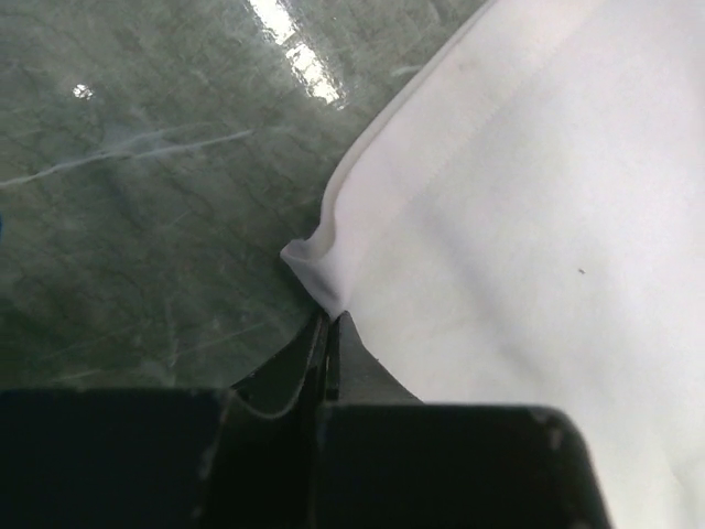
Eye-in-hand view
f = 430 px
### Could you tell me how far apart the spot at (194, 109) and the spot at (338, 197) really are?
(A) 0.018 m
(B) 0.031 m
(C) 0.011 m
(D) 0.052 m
(D) 0.052 m

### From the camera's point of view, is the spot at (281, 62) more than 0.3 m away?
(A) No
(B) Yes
(A) No

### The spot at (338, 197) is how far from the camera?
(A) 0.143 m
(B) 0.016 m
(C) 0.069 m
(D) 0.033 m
(A) 0.143 m

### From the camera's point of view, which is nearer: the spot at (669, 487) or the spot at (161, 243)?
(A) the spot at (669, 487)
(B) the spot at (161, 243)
(B) the spot at (161, 243)

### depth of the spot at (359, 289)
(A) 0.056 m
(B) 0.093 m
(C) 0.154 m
(C) 0.154 m

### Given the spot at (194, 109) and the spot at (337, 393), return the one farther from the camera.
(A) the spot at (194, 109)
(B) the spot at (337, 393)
(A) the spot at (194, 109)

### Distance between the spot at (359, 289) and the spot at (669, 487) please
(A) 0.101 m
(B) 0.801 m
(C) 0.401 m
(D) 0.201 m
(D) 0.201 m

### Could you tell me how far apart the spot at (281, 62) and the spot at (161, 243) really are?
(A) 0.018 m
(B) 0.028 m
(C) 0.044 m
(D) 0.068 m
(D) 0.068 m

